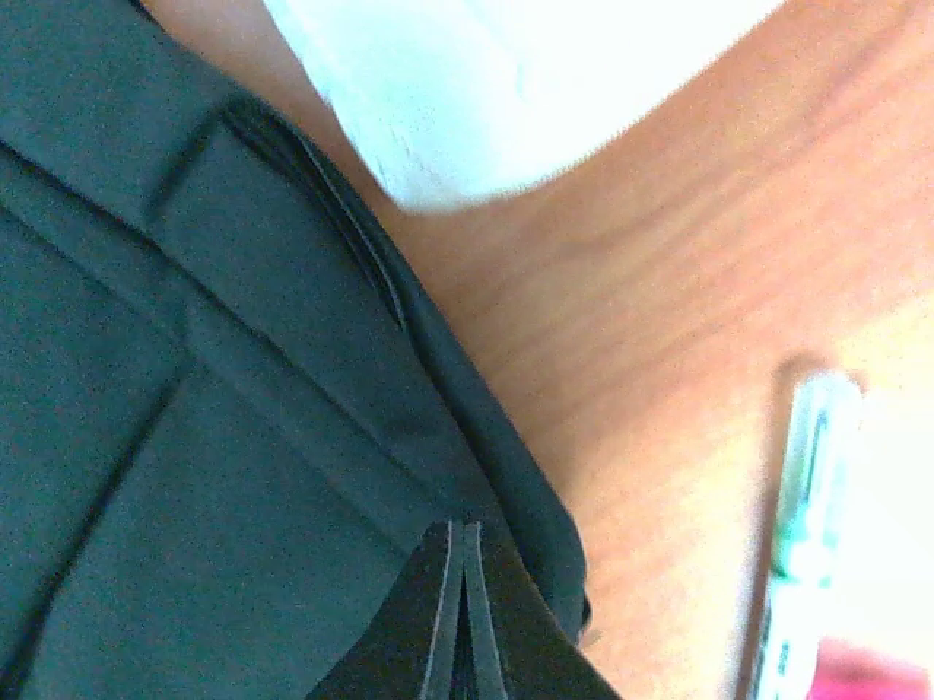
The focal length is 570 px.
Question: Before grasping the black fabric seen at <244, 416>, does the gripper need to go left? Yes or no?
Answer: Yes.

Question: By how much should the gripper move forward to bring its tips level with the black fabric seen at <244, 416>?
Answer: 63 mm.

